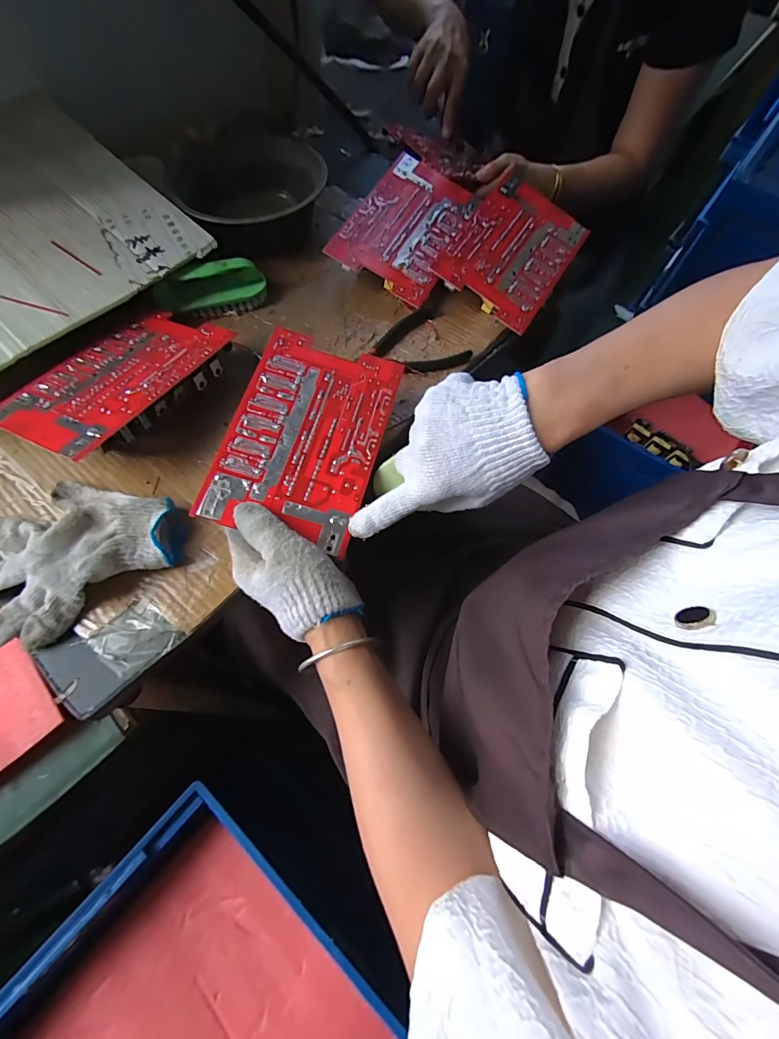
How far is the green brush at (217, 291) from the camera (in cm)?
47.2
